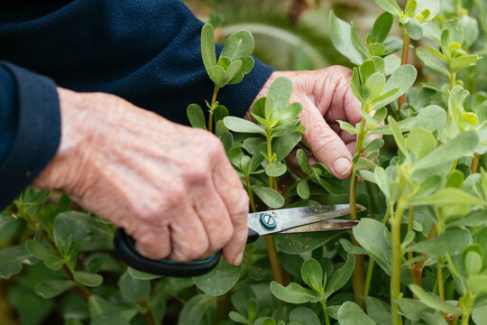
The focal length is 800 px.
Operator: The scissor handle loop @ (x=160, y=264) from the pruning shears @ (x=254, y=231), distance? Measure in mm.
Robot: About 72 millimeters.
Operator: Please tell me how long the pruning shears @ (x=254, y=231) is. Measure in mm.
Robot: About 168 millimeters.
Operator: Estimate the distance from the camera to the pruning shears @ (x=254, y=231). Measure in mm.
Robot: About 545 millimeters.
